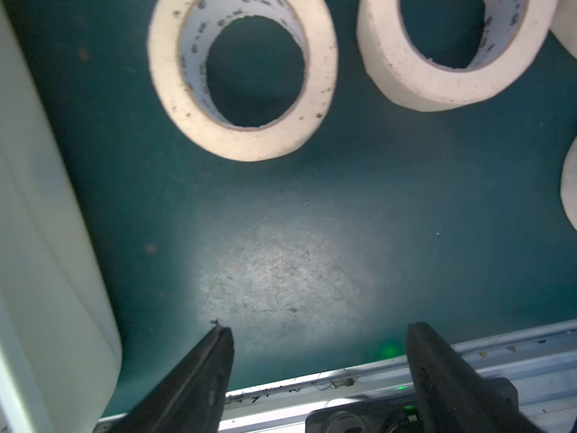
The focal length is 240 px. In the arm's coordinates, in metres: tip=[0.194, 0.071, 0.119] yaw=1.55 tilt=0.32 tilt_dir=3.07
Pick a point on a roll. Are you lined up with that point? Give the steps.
Roll: pixel (186, 26)
Going straight down, the gripper lands at: (311, 253)
Error right in the picture ~ -0.079 m
Error up in the picture ~ 0.146 m
Picture right, in the arm's axes = (cos(yaw), sin(yaw)) = (cos(1.55), sin(1.55)) = (0.021, 1.000)
Picture up, in the arm's axes = (-sin(yaw), cos(yaw)) = (-1.000, 0.021)
Move = error right * picture right + error up * picture up = -0.079 * (0.021, 1.000) + 0.146 * (-1.000, 0.021) = (-0.148, -0.076) m
New position = tip + move = (0.194, 0.071) + (-0.148, -0.076) = (0.046, -0.005) m
Length of the move = sqrt((-0.148)**2 + (-0.076)**2) = 0.166 m
Lined up (within 0.02 m)? 0.166 >= 0.02, so no
